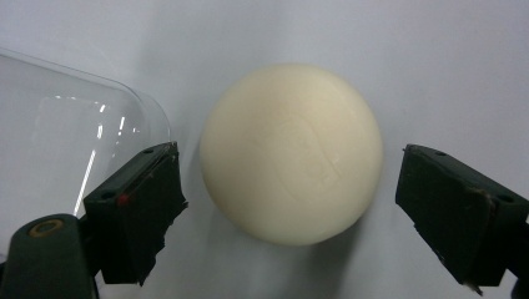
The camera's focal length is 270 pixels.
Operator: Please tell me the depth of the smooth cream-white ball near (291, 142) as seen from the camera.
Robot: 9.0 centimeters.
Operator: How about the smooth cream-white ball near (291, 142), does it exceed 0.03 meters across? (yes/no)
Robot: Yes.
